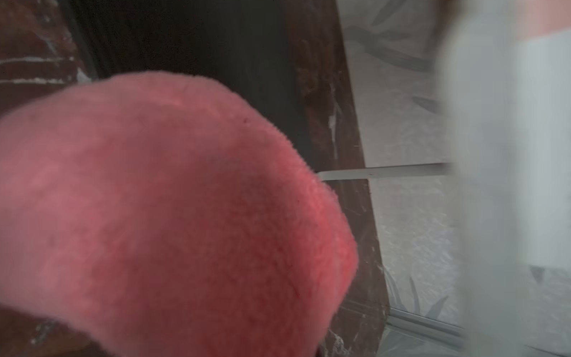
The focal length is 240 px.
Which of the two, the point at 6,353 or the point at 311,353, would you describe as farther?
the point at 6,353

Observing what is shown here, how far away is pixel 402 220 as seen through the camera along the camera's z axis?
0.519 meters

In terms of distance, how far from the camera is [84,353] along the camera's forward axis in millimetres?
132

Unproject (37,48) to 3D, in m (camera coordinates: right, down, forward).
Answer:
(-0.127, -0.062, 0.118)

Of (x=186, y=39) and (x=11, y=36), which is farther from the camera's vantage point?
(x=186, y=39)

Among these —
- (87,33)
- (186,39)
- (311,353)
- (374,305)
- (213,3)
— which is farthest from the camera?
(374,305)

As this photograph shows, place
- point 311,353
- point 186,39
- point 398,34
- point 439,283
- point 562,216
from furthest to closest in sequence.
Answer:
1. point 439,283
2. point 398,34
3. point 186,39
4. point 562,216
5. point 311,353

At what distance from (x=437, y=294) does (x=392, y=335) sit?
0.142 metres

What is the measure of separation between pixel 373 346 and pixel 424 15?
0.543m

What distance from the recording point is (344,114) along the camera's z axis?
0.402 meters

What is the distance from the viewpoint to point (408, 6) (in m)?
0.377

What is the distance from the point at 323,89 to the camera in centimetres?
35.0

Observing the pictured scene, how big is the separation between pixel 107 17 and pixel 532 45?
0.205 m

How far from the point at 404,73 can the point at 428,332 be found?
1.714 feet

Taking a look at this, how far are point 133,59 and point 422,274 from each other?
61.9cm

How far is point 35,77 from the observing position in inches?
4.62

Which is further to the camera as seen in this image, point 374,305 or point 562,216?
point 374,305

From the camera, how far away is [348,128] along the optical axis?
0.416m

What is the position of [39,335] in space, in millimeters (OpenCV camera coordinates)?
(-122, 73, 118)

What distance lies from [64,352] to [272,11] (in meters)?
0.309

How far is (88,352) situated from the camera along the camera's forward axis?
133mm

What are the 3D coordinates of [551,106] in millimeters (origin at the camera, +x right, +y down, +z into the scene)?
(88, -22, 82)

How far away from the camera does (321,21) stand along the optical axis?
35.0 cm
